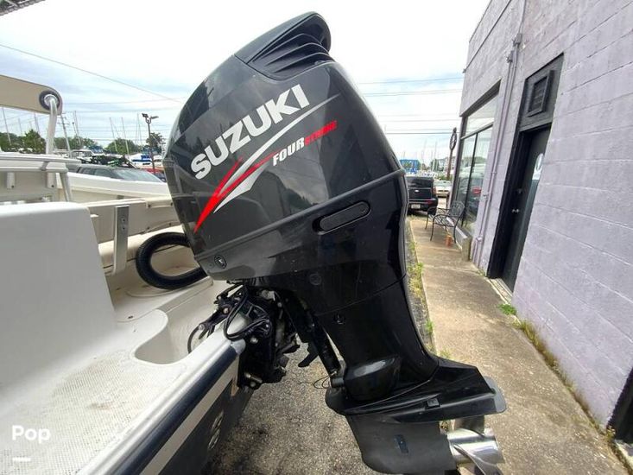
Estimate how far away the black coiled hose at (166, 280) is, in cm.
140.6
